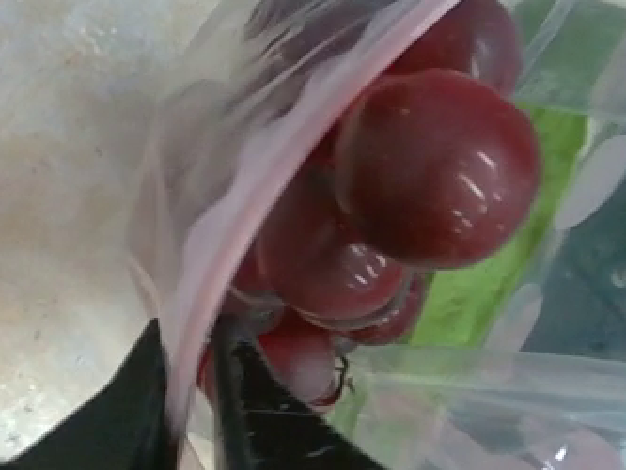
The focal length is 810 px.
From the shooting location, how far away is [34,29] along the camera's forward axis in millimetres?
302

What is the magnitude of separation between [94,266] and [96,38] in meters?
0.091

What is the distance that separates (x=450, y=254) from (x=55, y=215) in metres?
0.218

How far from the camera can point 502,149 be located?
4.96 inches

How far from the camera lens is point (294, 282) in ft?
0.470

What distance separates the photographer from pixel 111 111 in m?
0.317

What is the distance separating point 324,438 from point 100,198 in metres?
0.244

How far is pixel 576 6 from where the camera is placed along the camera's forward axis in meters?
0.431

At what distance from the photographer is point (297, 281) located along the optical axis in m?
0.143

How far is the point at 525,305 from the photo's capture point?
1.361 feet

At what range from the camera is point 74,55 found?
1.016 ft

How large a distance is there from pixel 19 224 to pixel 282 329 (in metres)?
0.181

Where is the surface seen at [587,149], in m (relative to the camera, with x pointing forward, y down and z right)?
(0.427, -0.043, 0.134)

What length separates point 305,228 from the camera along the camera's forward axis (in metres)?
0.141

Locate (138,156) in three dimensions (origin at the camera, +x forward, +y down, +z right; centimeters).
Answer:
(32.2, -3.2, -7.1)

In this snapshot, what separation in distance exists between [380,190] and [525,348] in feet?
1.009

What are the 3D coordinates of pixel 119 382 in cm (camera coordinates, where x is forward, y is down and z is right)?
(10.8, 2.0, -2.6)
